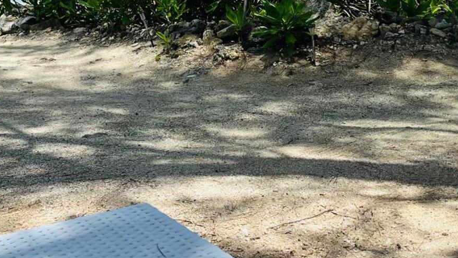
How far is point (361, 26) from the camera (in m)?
4.332
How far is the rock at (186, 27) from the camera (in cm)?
471.5
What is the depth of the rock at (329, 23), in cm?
439.1
